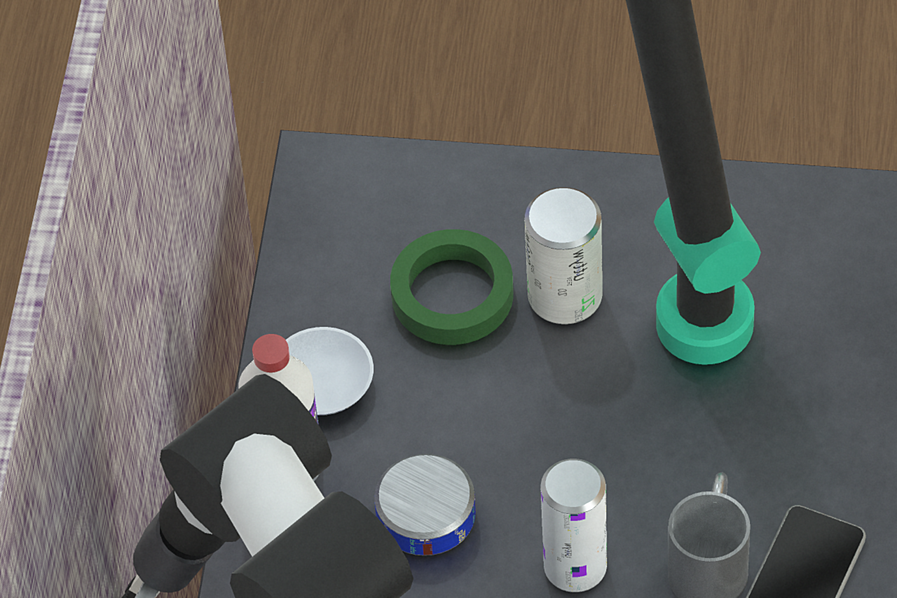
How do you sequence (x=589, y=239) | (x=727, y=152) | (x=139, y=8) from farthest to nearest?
(x=727, y=152), (x=589, y=239), (x=139, y=8)

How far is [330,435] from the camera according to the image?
3225 mm

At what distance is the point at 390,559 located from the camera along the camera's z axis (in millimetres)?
2584

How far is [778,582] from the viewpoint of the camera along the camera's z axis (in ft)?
10.214

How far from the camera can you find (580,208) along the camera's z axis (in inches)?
126.07

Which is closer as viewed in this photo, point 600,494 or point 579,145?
point 600,494

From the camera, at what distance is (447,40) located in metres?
4.463

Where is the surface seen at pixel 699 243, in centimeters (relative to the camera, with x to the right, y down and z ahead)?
(21.1, -4.7, 312.6)

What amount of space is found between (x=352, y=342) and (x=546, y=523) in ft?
0.993

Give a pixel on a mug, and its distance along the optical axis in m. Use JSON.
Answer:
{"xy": [708, 545], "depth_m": 3.142}

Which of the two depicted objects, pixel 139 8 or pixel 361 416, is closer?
pixel 139 8

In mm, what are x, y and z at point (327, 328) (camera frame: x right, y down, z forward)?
(-106, 26, 3265)

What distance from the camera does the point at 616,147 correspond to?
171.69 inches

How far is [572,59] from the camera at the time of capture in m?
4.438

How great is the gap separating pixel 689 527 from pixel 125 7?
66.3cm

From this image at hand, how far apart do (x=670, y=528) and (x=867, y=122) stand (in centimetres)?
139.4

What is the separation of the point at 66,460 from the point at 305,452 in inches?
7.02

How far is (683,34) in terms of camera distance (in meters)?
2.878
